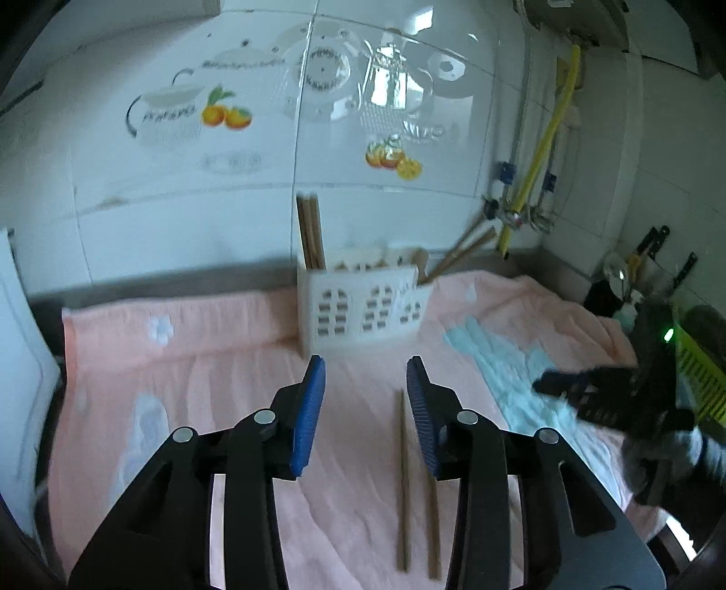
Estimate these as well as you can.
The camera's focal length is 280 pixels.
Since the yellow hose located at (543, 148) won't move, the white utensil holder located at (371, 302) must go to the right in the image to meet it.
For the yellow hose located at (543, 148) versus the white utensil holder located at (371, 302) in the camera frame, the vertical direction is up.
